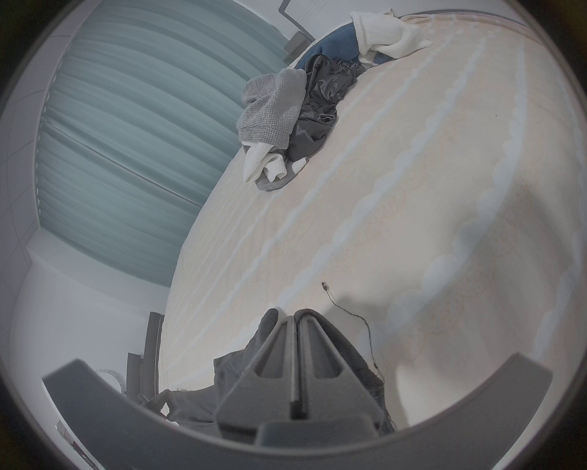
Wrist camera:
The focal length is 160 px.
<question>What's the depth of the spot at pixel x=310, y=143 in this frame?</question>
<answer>I'd estimate 208 mm.</answer>
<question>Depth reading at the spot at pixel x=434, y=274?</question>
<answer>The depth is 74 mm.</answer>
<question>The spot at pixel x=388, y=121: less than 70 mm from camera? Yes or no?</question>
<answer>no</answer>
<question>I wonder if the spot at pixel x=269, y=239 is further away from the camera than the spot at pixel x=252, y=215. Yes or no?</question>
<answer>no</answer>
